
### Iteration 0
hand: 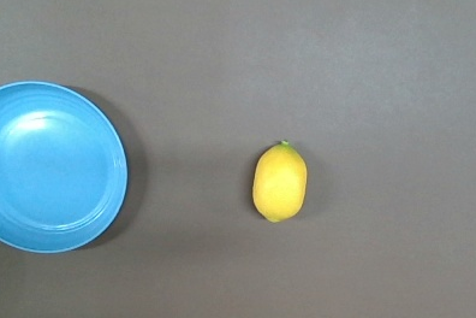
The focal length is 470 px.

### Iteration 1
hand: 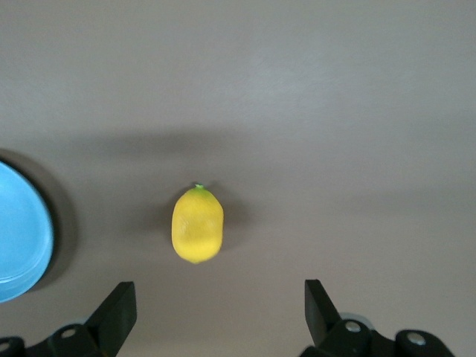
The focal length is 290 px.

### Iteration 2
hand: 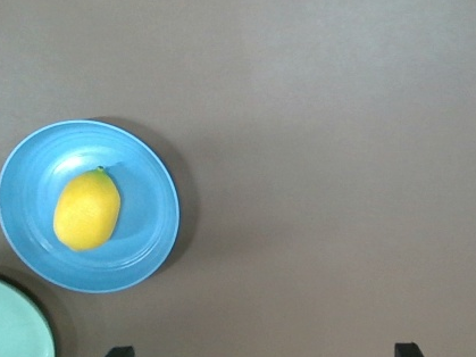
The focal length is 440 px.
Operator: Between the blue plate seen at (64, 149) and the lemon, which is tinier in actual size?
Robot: The lemon
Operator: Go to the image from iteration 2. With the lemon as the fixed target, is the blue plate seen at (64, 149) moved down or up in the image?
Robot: Down
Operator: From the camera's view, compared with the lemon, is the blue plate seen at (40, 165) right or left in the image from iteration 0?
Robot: Left
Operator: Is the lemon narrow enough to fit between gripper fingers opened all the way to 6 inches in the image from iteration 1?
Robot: Yes
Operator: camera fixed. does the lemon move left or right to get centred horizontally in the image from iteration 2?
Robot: Right
